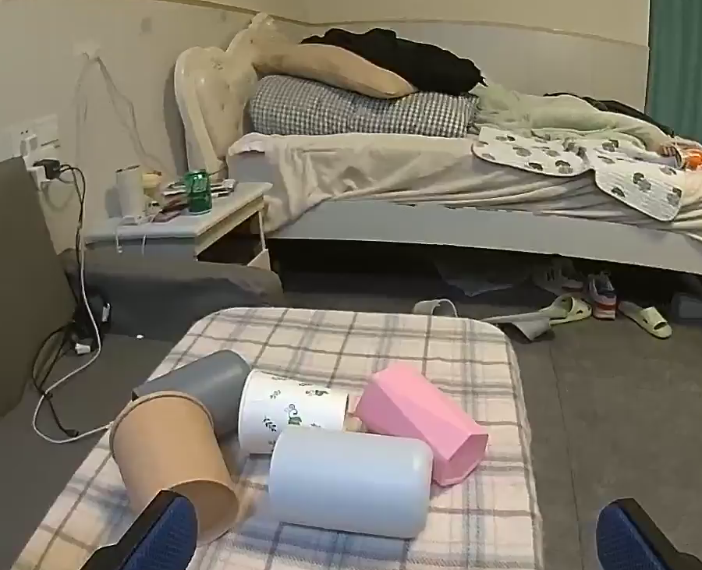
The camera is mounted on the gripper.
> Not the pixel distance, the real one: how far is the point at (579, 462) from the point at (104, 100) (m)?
Close to 1.600 meters.
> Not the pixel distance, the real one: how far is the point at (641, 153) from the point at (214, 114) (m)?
Close to 1.500 meters.
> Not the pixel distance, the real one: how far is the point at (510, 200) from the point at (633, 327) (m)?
Close to 0.658 meters.
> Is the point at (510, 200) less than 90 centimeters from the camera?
no
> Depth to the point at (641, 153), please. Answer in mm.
1425 millimeters, roughly.
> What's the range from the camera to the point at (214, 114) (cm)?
Maybe 161.1 centimeters.
